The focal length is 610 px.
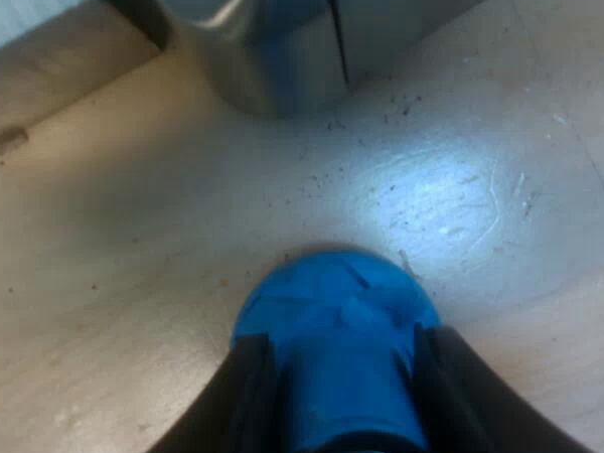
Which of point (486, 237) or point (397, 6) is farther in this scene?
point (486, 237)

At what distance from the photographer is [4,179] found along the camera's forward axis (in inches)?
5.44

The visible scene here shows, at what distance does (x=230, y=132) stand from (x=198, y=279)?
1.37 inches

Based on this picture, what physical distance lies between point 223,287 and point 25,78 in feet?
0.197

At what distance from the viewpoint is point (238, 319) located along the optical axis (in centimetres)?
13.3

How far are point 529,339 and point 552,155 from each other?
4.5 centimetres

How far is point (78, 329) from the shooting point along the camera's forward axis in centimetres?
14.3

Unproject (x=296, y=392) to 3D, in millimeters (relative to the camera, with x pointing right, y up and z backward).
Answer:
(-1, -26, -94)

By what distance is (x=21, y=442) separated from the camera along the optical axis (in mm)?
146

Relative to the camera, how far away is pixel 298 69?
107 millimetres

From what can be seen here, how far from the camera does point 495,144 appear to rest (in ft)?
0.467

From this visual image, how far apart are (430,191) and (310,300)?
0.044 m

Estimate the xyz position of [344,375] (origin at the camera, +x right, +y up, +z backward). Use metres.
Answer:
(0.007, -0.023, -0.093)

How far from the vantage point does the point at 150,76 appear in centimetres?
13.7

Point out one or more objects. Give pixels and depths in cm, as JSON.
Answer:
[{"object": "pale wooden counter", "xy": [108, 236], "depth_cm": 14.1}, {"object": "espresso machine", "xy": [279, 54], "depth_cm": 9.9}, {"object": "blue tamper", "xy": [334, 301], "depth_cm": 11.7}]

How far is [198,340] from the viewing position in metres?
0.145

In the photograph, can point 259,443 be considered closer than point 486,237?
Yes
